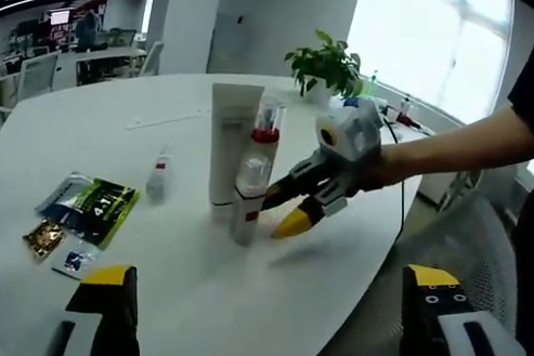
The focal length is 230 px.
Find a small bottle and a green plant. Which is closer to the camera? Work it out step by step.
Small bottle: at (256, 169), depth ≈ 23.5 cm
Green plant: at (327, 63), depth ≈ 93.7 cm
Depths: 23.5 < 93.7
Answer: small bottle
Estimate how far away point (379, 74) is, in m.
2.11
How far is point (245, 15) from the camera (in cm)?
291.1
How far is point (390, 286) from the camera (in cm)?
25.2
